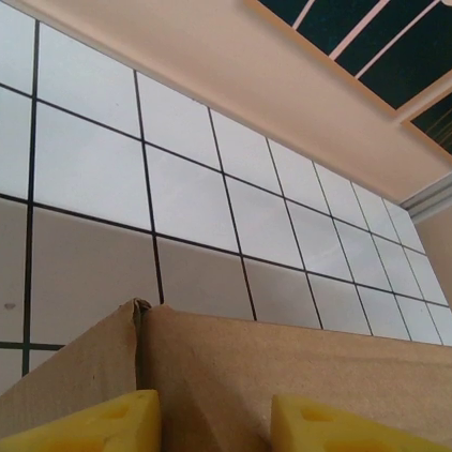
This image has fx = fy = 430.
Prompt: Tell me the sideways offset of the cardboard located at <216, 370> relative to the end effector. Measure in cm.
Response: Right by 0.1 centimeters

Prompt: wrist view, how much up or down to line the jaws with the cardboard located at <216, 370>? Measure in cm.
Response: Up by 0.4 centimeters

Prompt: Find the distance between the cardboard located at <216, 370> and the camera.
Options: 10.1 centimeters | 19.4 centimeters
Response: 10.1 centimeters

